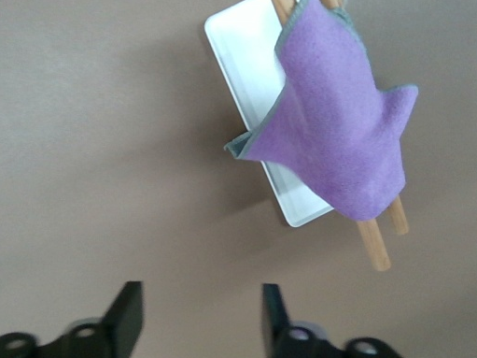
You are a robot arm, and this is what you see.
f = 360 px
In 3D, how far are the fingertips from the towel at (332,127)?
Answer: 0.14 meters
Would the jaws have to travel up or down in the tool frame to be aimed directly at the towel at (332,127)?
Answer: up
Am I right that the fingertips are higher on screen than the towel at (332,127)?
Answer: no
